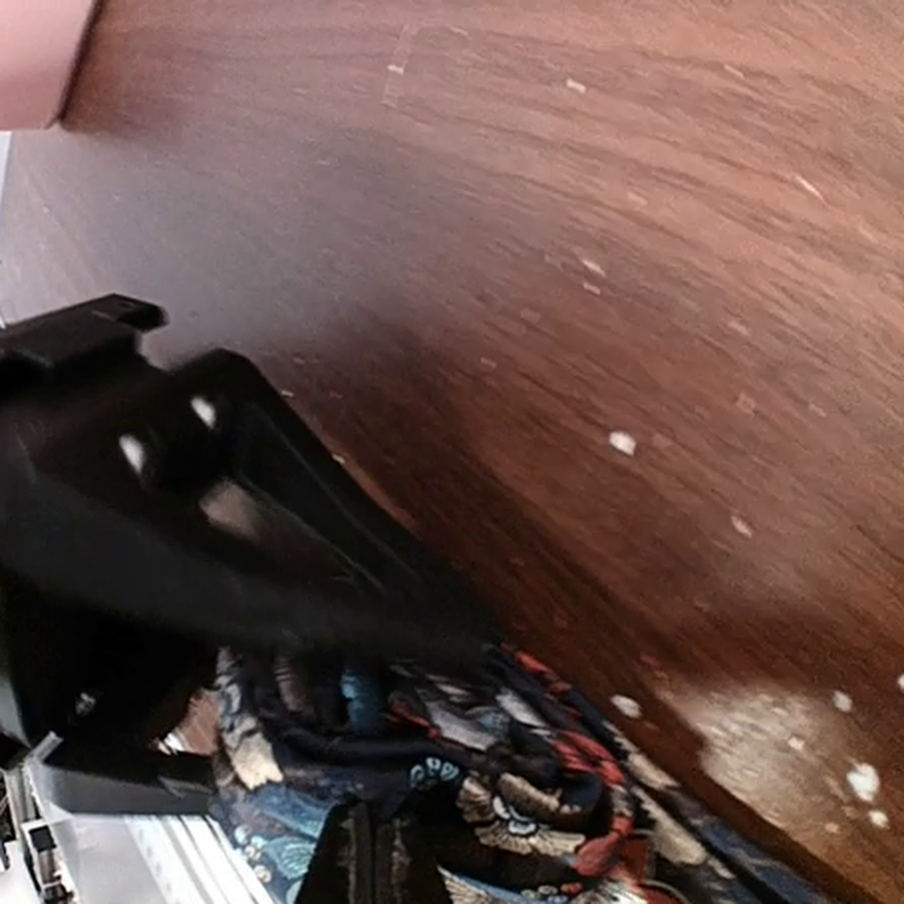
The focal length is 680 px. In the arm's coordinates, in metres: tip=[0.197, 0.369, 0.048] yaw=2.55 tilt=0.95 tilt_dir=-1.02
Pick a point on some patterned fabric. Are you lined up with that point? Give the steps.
Patterned fabric: pixel (567, 843)
Spot straight below the gripper: (525, 759)
Error right in the image ≈ 0.023 m
Error up in the image ≈ 0.001 m
Image right, in the arm's axes = (cos(yaw), sin(yaw)) = (cos(2.55), sin(2.55)) = (-0.830, 0.558)
Image up, in the arm's axes = (-sin(yaw), cos(yaw)) = (-0.558, -0.830)
Move = error right × image right + error up × image up = 0.023 × (-0.830, 0.558) + 0.001 × (-0.558, -0.830) = (-0.020, 0.012) m
New position = tip + move = (0.197, 0.369) + (-0.020, 0.012) = (0.177, 0.381) m
Distance to move = √((-0.020)² + 0.012²) = 0.023 m
Lined up (within 0.02 m)? 0.023 ≥ 0.02, so no
